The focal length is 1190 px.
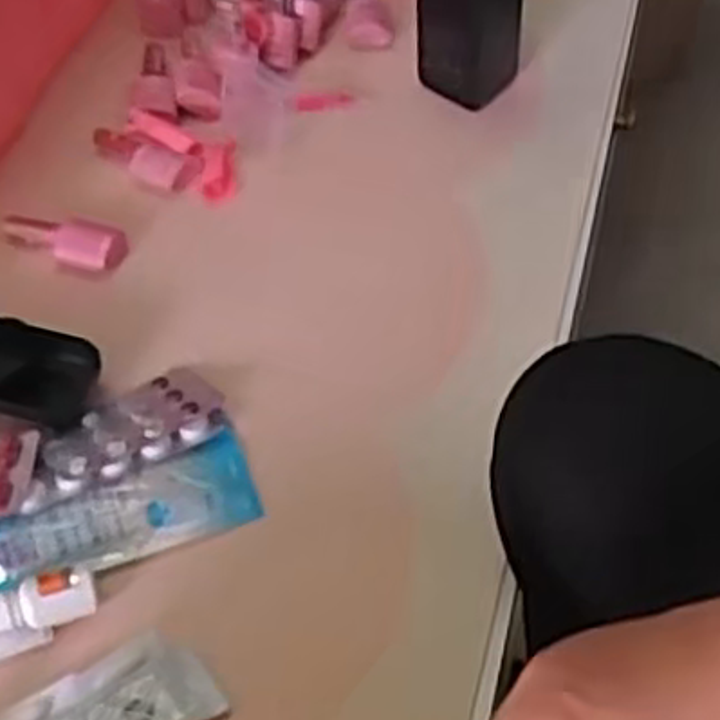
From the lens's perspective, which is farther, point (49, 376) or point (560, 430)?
point (49, 376)

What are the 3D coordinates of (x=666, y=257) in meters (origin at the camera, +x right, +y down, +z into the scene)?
(0.291, -0.098, 1.108)

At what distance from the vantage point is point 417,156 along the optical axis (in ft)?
2.627

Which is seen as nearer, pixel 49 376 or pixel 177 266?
pixel 49 376

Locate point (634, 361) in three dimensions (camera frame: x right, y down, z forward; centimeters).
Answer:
(12.6, 0.1, 53.8)

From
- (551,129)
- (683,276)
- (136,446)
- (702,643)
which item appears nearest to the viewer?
(702,643)

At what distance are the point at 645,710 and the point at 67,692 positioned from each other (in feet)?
1.067

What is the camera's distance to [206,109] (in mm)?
809

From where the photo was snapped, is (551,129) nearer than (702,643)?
No

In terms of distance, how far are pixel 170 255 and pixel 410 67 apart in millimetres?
219

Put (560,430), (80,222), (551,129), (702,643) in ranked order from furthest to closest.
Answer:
1. (551,129)
2. (80,222)
3. (560,430)
4. (702,643)

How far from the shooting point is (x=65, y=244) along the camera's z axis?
2.387ft

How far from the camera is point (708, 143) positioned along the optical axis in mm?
1365

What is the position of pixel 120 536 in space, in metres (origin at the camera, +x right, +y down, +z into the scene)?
(-0.120, 0.090, 0.614)

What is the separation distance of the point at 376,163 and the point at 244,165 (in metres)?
0.086

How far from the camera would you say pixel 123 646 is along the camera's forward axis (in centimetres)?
57.8

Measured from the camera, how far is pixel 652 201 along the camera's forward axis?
1402 millimetres

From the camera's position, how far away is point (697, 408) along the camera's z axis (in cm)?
53.3

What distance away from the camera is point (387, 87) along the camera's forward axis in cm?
81.9

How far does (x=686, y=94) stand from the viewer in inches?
52.08

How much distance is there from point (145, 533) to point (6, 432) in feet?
0.338

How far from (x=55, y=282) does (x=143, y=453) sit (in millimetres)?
151

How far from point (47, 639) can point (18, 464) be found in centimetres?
9.8
